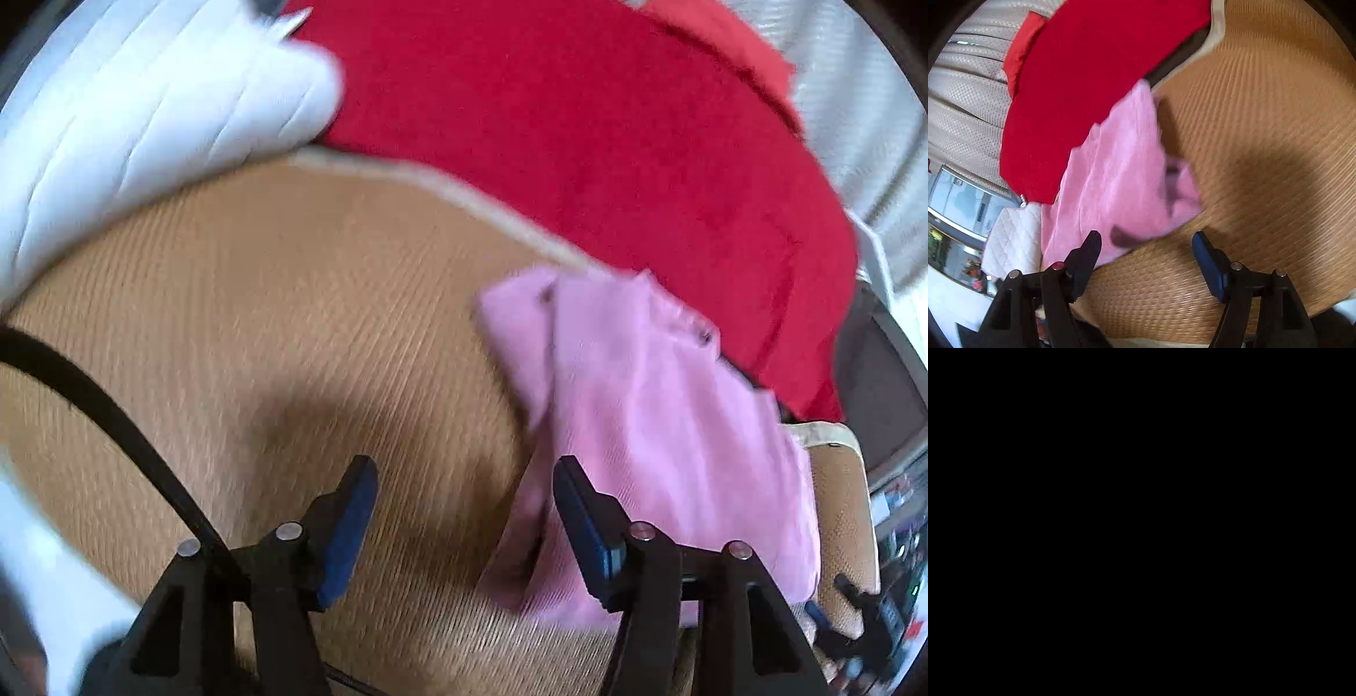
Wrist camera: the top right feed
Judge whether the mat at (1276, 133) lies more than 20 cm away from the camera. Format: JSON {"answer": false}
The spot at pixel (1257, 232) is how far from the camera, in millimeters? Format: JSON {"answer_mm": 103}
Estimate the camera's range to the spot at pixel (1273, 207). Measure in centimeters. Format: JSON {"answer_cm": 10}
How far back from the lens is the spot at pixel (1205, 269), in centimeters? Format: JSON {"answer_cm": 9}
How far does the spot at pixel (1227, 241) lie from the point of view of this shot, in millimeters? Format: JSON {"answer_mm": 119}
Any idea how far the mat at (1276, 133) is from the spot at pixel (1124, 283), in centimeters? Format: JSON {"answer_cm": 24}
